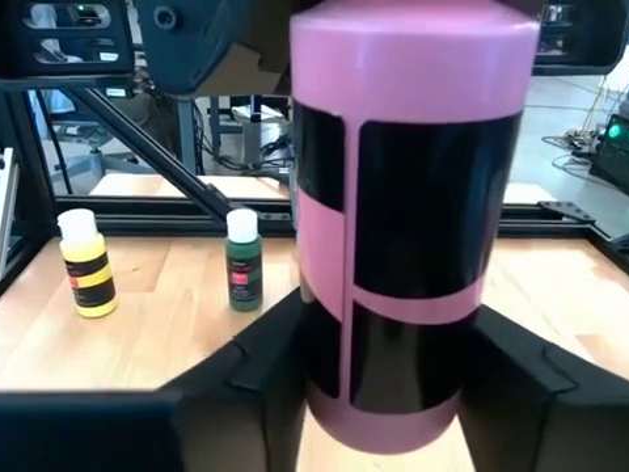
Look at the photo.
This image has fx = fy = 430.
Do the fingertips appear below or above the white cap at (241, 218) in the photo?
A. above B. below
B.
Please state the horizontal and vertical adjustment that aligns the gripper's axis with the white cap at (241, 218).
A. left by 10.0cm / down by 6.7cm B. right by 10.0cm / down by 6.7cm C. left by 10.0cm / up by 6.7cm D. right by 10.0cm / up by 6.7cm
A.
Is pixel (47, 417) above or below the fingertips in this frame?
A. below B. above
A.
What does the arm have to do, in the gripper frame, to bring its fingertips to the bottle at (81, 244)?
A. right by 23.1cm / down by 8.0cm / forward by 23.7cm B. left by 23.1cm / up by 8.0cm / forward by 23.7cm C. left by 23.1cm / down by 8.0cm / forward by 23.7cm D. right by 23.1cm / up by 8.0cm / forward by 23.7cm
C.
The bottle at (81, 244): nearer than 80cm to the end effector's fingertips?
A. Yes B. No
A.
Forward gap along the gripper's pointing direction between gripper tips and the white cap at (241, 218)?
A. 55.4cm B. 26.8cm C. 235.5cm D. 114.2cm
B.
